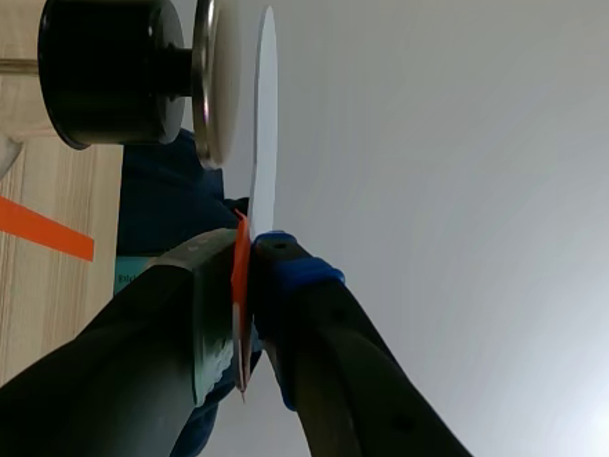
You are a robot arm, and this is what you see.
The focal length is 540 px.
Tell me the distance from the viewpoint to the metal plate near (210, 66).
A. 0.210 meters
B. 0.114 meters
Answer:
B
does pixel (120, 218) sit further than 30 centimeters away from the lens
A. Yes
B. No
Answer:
A
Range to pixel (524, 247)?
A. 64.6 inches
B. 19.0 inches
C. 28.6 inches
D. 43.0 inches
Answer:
D
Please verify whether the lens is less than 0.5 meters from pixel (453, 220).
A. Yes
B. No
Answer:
B
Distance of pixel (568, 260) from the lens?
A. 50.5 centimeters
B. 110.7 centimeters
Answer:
B
